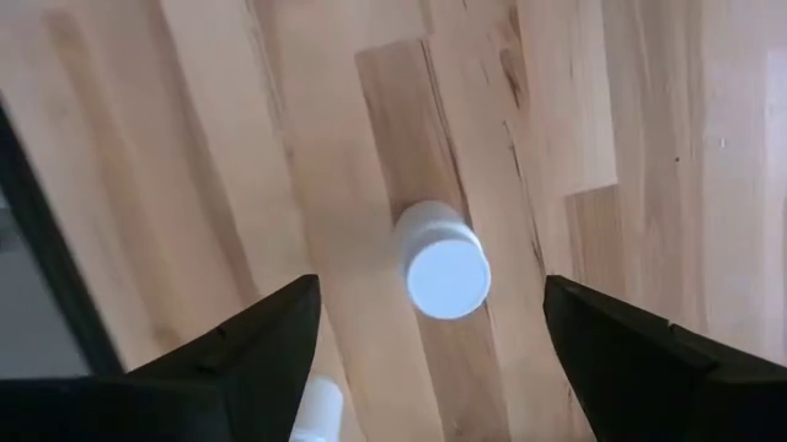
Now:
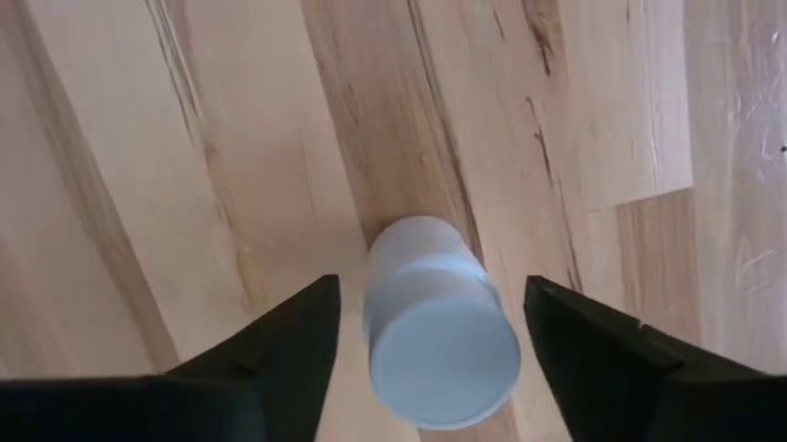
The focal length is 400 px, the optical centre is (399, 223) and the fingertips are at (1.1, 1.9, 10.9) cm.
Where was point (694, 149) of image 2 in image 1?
[617, 159]
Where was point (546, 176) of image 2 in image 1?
[517, 175]
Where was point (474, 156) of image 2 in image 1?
[468, 161]
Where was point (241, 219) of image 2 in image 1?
[307, 200]
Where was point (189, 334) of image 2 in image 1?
[266, 278]
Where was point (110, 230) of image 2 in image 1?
[219, 207]
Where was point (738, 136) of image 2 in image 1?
[647, 151]
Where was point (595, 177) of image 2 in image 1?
[550, 176]
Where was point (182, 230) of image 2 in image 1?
[267, 207]
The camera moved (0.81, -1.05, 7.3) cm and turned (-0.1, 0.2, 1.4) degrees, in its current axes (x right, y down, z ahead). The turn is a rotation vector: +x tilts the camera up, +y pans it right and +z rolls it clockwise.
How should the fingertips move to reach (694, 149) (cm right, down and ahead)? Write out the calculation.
Match in image 1: (617, 159)
Lens distortion: small
Without the rotation = (617, 159) rotated by (0.1, -0.2, -1.4) degrees = (614, 153)
Shift in x = 614 - 694 = -80 px
Pixels from centre = 614 - 399 = 215 px
Depth = (focal length × move right - pixels from centre × move ahead) / shift = (400 × 0.81 - 215 × 7.3) / (-80) = (324 - 1569.5) / (-80) = -1245.5 / (-80) = 15.6 cm
Right of the camera = (x - centre x) × depth / focal length = (694 - 399) × 15.6 / 400 = 11.5 cm
Down from the camera = (y - centre y) × depth / focal length = (149 - 223) × 15.6 / 400 = -2.9 cm
From the fingertips = (right, down, depth) - fingertips = (11.5, -2.9, 15.6) - (1.1, 1.9, 10.9) = (10.4, -4.8, 4.7) cm
If I closed now, would that point be between the fingertips? no
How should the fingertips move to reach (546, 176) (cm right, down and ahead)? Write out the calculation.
Match in image 1: (517, 175)
Lens distortion: small
Without the rotation = (517, 175) rotated by (0.1, -0.2, -1.4) degrees = (514, 171)
Shift in x = 514 - 546 = -32 px
Pixels from centre = 514 - 399 = 115 px
Depth = (focal length × move right - pixels from centre × move ahead) / shift = (400 × 0.81 - 115 × 7.3) / (-32) = (324 - 839.5) / (-32) = -515.5 / (-32) = 16.1 cm
Right of the camera = (x - centre x) × depth / focal length = (546 - 399) × 16.1 / 400 = 5.9 cm
Down from the camera = (y - centre y) × depth / focal length = (176 - 223) × 16.1 / 400 = -1.9 cm
From the fingertips = (right, down, depth) - fingertips = (5.9, -1.9, 16.1) - (1.1, 1.9, 10.9) = (4.8, -3.8, 5.2) cm
If I closed now, would that point be between the fingertips? no
